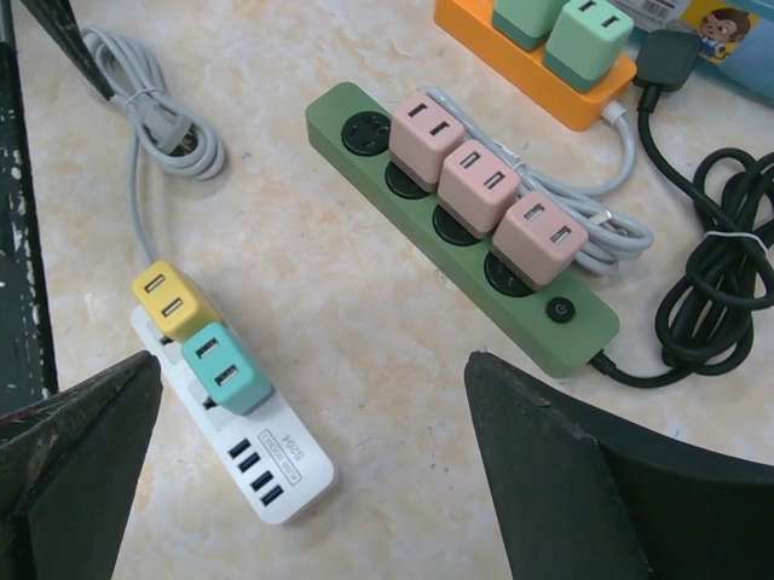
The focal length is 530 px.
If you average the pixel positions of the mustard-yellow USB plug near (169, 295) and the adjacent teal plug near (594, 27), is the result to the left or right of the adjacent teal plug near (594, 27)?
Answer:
left
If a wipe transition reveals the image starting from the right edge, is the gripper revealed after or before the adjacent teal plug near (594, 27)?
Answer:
after
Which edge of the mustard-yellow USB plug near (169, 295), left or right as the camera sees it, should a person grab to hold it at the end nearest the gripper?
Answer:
right
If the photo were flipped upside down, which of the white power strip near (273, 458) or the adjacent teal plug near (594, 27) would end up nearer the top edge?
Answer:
the white power strip
